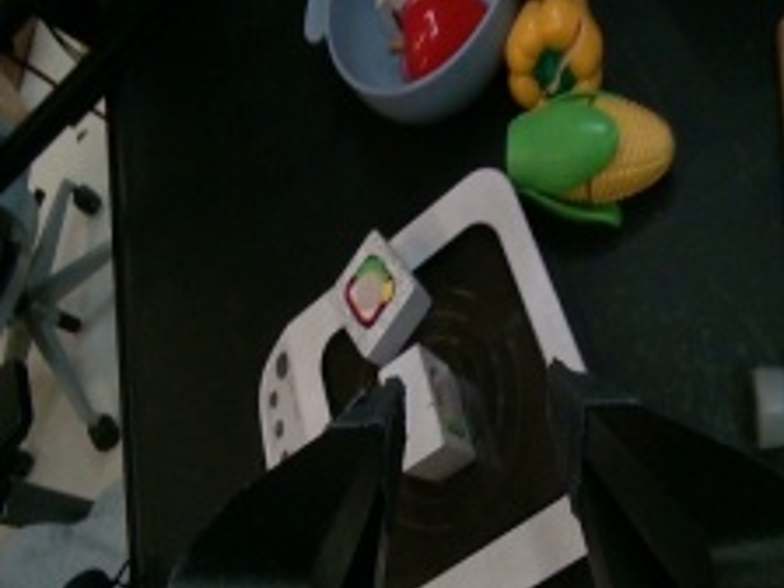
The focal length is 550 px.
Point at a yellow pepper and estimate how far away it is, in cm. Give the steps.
Pixel: (554, 43)
Edges: (507, 52), (598, 26)
Size in pixels = √((598 − 507)² + (52 − 26)²) = 95 px
True size ≈ 4.6 cm
Distance from the camera = focal length × true size / size in pixels = 550 × 4.6 / 95 = 26.6 cm
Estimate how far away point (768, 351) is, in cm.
24.0
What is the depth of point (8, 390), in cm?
62.2
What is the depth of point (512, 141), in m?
0.27
